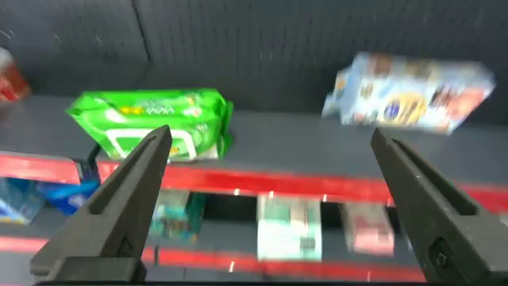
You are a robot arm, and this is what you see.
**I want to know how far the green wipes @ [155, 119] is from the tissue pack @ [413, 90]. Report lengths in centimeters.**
39.2 cm

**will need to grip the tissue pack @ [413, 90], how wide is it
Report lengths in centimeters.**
11.7 cm

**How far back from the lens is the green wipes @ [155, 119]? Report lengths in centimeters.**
34.5 cm

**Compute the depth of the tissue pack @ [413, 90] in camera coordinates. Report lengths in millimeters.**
412 mm

